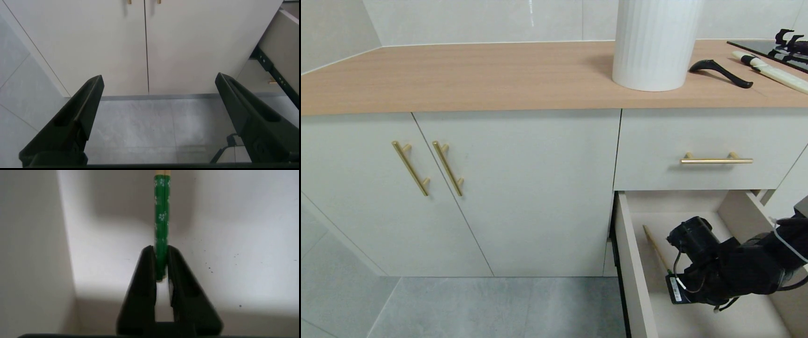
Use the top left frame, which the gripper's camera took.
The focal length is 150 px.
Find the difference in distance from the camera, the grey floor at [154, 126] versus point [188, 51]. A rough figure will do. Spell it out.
Two hundred seven millimetres.
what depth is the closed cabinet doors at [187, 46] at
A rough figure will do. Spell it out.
Five hundred twenty-eight millimetres.
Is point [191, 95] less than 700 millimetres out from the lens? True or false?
False.
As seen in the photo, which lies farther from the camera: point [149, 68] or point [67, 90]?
Point [67, 90].
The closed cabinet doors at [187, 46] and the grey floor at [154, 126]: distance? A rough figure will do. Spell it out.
Four hundred sixteen millimetres.
